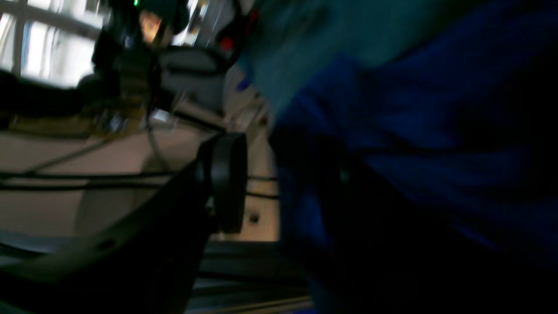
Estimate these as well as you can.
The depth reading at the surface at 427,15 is 15.5 centimetres.
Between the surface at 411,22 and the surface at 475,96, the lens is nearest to the surface at 475,96.
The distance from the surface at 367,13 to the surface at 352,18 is 1.7 centimetres.
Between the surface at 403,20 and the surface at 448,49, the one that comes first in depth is the surface at 448,49.
